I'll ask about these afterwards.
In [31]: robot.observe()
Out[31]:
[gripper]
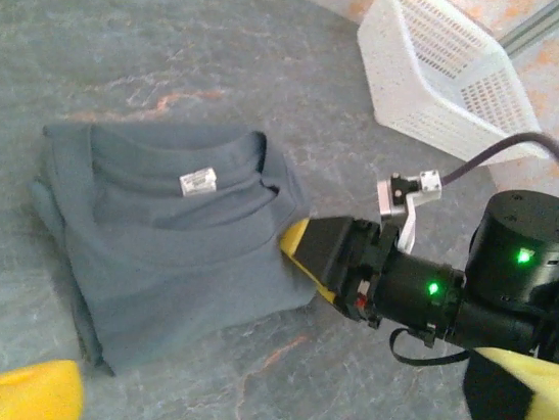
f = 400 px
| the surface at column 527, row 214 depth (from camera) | 249 mm |
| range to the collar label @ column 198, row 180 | 316 mm |
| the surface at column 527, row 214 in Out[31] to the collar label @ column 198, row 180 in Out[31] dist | 227 mm |
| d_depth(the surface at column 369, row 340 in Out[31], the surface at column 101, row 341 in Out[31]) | 164 mm |
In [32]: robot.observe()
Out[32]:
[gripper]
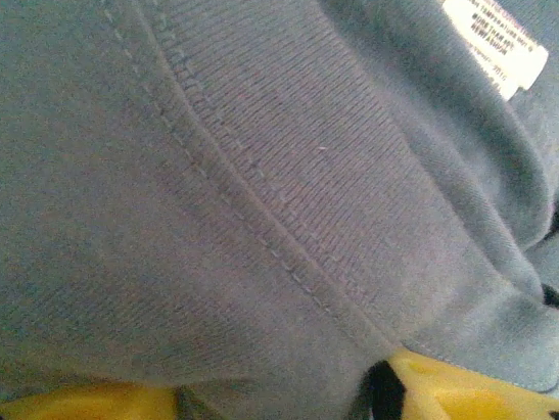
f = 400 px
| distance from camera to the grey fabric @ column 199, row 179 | 64 mm |
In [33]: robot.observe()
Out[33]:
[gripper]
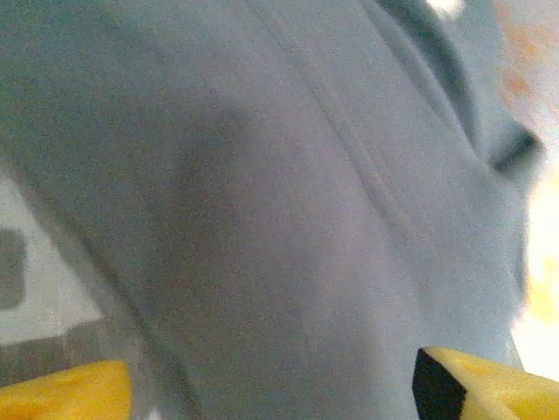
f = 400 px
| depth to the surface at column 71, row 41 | 107 mm |
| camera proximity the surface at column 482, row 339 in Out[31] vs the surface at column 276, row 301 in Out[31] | The surface at column 482, row 339 in Out[31] |
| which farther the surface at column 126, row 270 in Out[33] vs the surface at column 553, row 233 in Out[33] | The surface at column 553, row 233 in Out[33] |
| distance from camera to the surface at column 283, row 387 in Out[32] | 75 mm |
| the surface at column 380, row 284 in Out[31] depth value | 300 mm |
